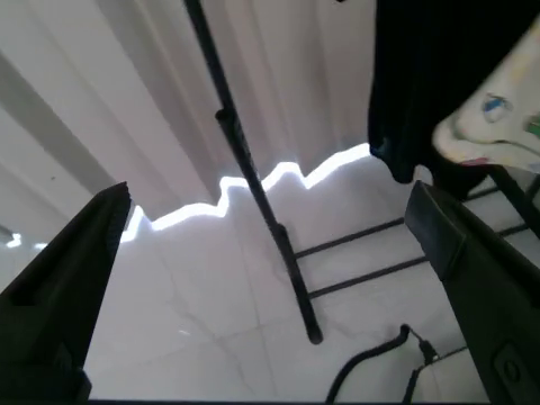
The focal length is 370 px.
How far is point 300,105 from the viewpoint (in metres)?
1.143

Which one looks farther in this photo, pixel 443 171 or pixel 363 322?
pixel 363 322

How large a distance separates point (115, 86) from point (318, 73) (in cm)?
57.9

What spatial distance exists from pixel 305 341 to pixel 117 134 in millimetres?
820

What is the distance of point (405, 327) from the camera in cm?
105.8

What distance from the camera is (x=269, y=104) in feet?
3.796

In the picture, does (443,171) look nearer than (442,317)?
Yes

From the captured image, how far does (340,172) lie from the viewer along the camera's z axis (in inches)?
52.54

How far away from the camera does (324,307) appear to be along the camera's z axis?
1124mm

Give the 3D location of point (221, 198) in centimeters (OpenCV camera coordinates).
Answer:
(-18.6, -1.6, 135.3)

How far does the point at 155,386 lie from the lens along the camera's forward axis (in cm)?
107.3

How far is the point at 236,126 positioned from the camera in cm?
60.1

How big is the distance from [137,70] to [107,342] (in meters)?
0.860

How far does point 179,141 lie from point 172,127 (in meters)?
0.053

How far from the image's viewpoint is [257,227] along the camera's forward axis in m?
1.284

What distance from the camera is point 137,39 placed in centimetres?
86.6

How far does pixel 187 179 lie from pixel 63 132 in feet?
1.349

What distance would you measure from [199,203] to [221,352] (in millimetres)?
528

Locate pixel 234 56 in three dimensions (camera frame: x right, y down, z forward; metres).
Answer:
(-0.101, -0.406, 1.011)

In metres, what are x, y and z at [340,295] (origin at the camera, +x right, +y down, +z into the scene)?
(0.210, 0.282, 1.137)
